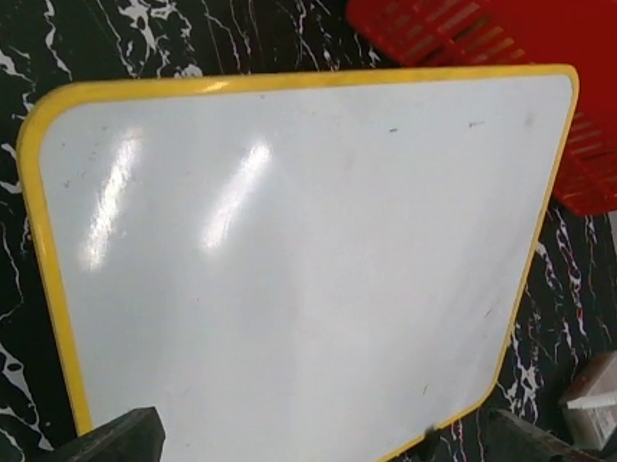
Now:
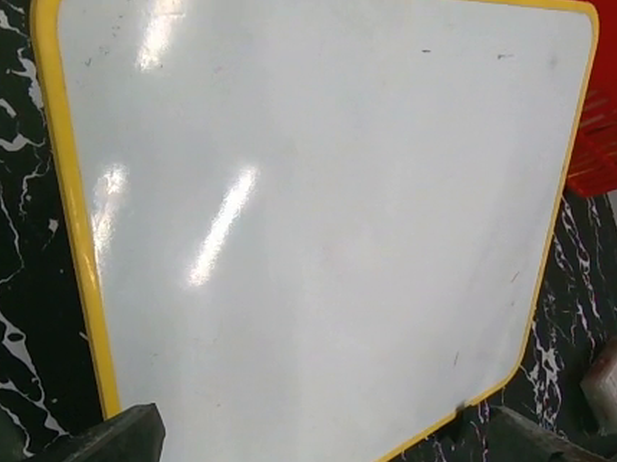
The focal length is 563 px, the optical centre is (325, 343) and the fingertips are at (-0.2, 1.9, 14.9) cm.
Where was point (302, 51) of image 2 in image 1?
[269, 146]
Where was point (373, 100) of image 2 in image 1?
[340, 177]
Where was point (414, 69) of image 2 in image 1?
[384, 146]
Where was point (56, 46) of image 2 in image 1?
[38, 172]
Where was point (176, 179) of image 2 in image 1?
[148, 263]
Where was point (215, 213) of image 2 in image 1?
[186, 278]
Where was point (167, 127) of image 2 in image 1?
[140, 224]
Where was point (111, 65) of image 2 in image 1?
[88, 183]
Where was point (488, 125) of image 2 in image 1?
[458, 185]
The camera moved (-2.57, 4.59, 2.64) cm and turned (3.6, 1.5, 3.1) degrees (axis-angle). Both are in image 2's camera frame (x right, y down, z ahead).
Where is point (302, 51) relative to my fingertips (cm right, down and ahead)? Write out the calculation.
Match in image 1: (269, 146)
Lens distortion: small
With the camera's turn undone = (269, 146) rotated by (-3.6, -1.5, -3.1) degrees = (246, 188)
Shift in y = 188 - 51 = 137 px
Pixels from centre = 188 - 343 = -155 px
Depth = (focal length · move down - pixels from centre · move ahead) / shift = (563 · 4.59 - (-155) · 2.64) / 137 = (2584.17 - (-409.2)) / 137 = 2993.37 / 137 = 21.8 cm
Right of the camera = (x - centre x) · depth / focal length = (302 - 325) · 21.8 / 563 = -0.9 cm
Down from the camera = (y - centre y) · depth / focal length = (51 - 343) · 21.8 / 563 = -11.3 cm
Offset = (right, down, depth) - fingertips = (-0.9, -11.3, 21.8) - (-0.2, 1.9, 14.9) = (-0.7, -13.2, 6.9) cm
Would closing now pinch that exact spot? no
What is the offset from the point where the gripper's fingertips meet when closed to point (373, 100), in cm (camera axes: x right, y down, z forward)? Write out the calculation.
Match in image 1: (340, 177)
Lens distortion: small
With the camera's turn undone = (340, 177) rotated by (-3.6, -1.5, -3.1) degrees = (317, 215)
Shift in y = 215 - 100 = 115 px
Pixels from centre = 215 - 343 = -128 px
Depth = (focal length · move down - pixels from centre · move ahead) / shift = (563 · 4.59 - (-128) · 2.64) / 115 = (2584.17 - (-337.92)) / 115 = 2922.09 / 115 = 25.4 cm
Right of the camera = (x - centre x) · depth / focal length = (373 - 325) · 25.4 / 563 = 2.2 cm
Down from the camera = (y - centre y) · depth / focal length = (100 - 343) · 25.4 / 563 = -11.0 cm
Offset = (right, down, depth) - fingertips = (2.2, -11.0, 25.4) - (-0.2, 1.9, 14.9) = (2.4, -12.9, 10.5) cm
Would closing now pinch that exact spot? no
